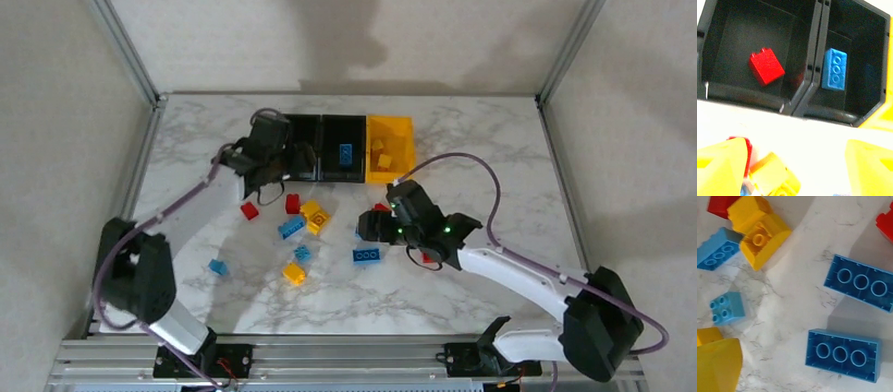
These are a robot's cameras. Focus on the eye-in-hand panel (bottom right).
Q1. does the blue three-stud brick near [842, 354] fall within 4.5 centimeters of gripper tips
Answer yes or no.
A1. No

